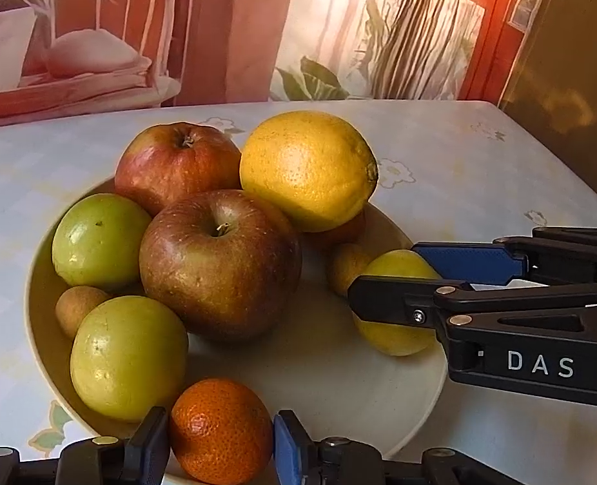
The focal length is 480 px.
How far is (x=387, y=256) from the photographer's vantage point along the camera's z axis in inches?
8.46

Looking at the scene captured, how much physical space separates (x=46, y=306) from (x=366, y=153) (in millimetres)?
152

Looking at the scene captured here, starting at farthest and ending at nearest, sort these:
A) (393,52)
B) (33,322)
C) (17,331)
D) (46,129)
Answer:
(393,52)
(46,129)
(17,331)
(33,322)

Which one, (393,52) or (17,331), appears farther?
(393,52)

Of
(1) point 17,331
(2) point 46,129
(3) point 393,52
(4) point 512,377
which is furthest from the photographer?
(3) point 393,52

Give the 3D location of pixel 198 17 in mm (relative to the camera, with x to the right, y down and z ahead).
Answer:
(-91, -230, 444)

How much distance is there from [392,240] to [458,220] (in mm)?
105

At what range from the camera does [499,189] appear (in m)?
0.400

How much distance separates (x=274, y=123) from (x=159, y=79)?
311mm

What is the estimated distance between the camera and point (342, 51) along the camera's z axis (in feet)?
1.812

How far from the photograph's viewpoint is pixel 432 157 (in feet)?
1.334

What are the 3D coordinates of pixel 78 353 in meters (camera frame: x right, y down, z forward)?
(-0.075, 0.037, 0.150)

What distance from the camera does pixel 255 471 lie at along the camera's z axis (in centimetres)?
13.6

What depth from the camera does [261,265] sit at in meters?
0.181

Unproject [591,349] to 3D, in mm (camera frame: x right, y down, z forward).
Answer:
(80, 25, 110)

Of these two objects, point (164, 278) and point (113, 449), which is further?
point (164, 278)

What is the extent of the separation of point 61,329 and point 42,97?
329 millimetres

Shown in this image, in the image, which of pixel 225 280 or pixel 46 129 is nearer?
pixel 225 280

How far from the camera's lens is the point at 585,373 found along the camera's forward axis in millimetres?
113

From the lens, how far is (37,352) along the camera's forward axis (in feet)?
0.523

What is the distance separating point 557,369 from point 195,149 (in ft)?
0.575

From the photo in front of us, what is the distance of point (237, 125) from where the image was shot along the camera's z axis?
14.61 inches

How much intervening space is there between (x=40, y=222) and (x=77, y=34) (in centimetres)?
24.1
